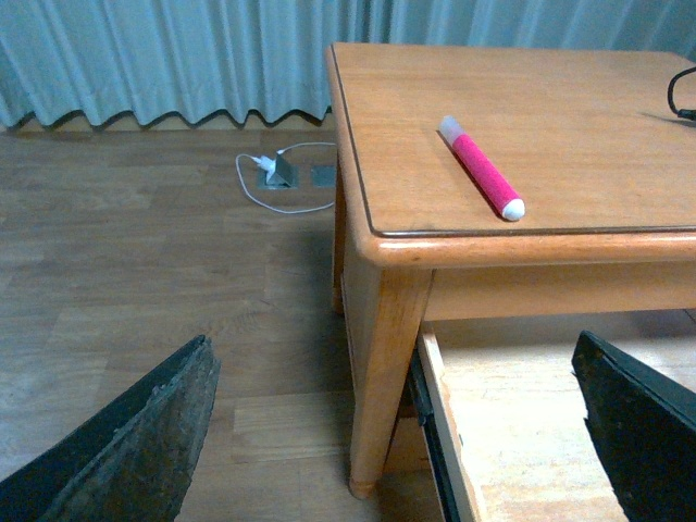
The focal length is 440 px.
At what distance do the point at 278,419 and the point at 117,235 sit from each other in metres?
0.635

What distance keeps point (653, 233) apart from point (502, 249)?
108mm

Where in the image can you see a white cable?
(264,162)

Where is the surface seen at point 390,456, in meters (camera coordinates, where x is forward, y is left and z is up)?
(0.526, -0.053, -0.230)

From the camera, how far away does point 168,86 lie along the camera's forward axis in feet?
4.504

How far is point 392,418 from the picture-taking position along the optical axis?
0.443 m

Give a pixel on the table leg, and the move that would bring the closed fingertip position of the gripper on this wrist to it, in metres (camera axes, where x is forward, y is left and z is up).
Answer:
[375, 369], offset (0.277, -0.016, -0.067)

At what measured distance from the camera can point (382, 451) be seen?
506 mm

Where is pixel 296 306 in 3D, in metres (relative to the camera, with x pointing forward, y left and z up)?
(0.921, 0.108, -0.082)

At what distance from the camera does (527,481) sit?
361 mm

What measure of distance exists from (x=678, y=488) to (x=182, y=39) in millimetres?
1513

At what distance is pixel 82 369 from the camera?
30.81 inches

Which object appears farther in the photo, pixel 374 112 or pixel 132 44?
pixel 132 44

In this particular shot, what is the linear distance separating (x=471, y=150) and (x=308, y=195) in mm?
912

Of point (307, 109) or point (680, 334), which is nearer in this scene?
point (680, 334)

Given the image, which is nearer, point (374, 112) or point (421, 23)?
point (374, 112)

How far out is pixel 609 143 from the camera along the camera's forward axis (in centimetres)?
38.9

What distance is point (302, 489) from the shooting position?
2.131 ft

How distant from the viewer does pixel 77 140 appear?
1.350 m
